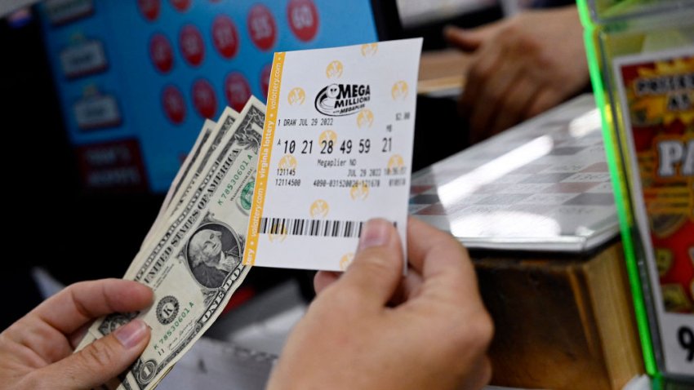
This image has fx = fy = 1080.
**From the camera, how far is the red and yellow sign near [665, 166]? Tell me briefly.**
The depth is 692 mm.

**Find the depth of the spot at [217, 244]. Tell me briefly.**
890 mm.

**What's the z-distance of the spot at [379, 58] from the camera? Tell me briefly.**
About 779 mm.

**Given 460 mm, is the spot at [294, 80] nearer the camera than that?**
no

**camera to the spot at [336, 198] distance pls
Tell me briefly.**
Close to 782 mm.

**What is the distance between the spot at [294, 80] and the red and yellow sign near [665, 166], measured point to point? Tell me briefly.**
Close to 285 mm.

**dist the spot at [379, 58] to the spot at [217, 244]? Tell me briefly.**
That's roughly 219 mm.

